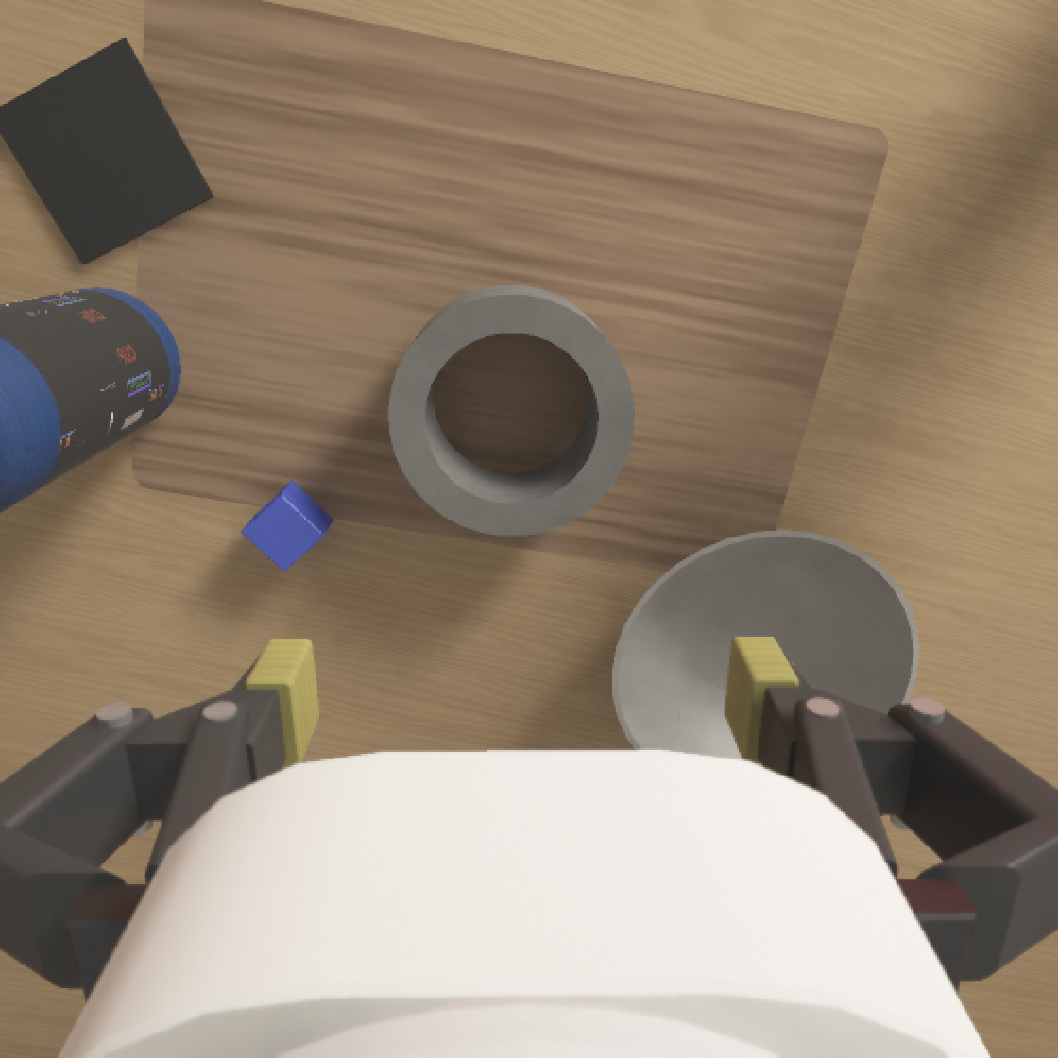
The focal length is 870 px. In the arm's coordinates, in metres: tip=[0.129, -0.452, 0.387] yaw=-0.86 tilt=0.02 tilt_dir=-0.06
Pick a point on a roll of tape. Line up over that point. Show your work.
Roll of tape: pixel (528, 490)
Spot straight below the gripper: (511, 375)
Offset right in the image ≈ 0.008 m
Offset up in the image ≈ -0.048 m
Image right, in the arm's axes = (cos(yaw), sin(yaw)) = (cos(-0.86), sin(-0.86)) = (0.652, -0.758)
Image up, in the arm's axes = (-sin(yaw), cos(yaw)) = (0.758, 0.652)
Move = offset right * image right + offset up * image up = 0.008 * (0.652, -0.758) + (-0.048) * (0.758, 0.652) = (-0.031, -0.037) m
New position = tip + move = (0.129, -0.452) + (-0.031, -0.037) = (0.098, -0.489) m
Length of the move = sqrt((-0.031)^2 + (-0.037)^2) = 0.048 m
Lined up already (within 0.02 m)? 0.048 >= 0.02, so no
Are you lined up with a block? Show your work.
Block: pixel (288, 526)
Spot straight below the gripper: (511, 375)
Offset right in the image ≈ -0.108 m
Offset up in the image ≈ -0.067 m
Image right, in the arm's axes = (cos(yaw), sin(yaw)) = (cos(-0.86), sin(-0.86)) = (0.652, -0.758)
Image up, in the arm's axes = (-sin(yaw), cos(yaw)) = (0.758, 0.652)
Move = offset right * image right + offset up * image up = -0.108 * (0.652, -0.758) + (-0.067) * (0.758, 0.652) = (-0.121, 0.038) m
New position = tip + move = (0.129, -0.452) + (-0.121, 0.038) = (0.008, -0.414) m
Length of the move = sqrt((-0.121)^2 + 0.038^2) = 0.127 m
Lined up (within 0.02 m)? 0.127 >= 0.02, so no
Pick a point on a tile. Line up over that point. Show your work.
Tile: pixel (102, 152)
Spot straight below the gripper: (511, 375)
Offset right in the image ≈ -0.178 m
Offset up in the image ≈ 0.099 m
Image right, in the arm's axes = (cos(yaw), sin(yaw)) = (cos(-0.86), sin(-0.86)) = (0.652, -0.758)
Image up, in the arm's axes = (-sin(yaw), cos(yaw)) = (0.758, 0.652)
Move = offset right * image right + offset up * image up = -0.178 * (0.652, -0.758) + 0.099 * (0.758, 0.652) = (-0.041, 0.199) m
New position = tip + move = (0.129, -0.452) + (-0.041, 0.199) = (0.088, -0.253) m
Length of the move = sqrt((-0.041)^2 + 0.199^2) = 0.203 m
Lined up already (within 0.02 m)? 0.203 >= 0.02, so no
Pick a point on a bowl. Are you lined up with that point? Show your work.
Bowl: pixel (760, 596)
Spot straight below the gripper: (511, 375)
Offset right in the image ≈ 0.131 m
Offset up in the image ≈ -0.116 m
Image right, in the arm's axes = (cos(yaw), sin(yaw)) = (cos(-0.86), sin(-0.86)) = (0.652, -0.758)
Image up, in the arm's axes = (-sin(yaw), cos(yaw)) = (0.758, 0.652)
Move = offset right * image right + offset up * image up = 0.131 * (0.652, -0.758) + (-0.116) * (0.758, 0.652) = (-0.003, -0.175) m
New position = tip + move = (0.129, -0.452) + (-0.003, -0.175) = (0.126, -0.627) m
Length of the move = sqrt((-0.003)^2 + (-0.175)^2) = 0.175 m
Lined up (within 0.02 m)? 0.175 >= 0.02, so no
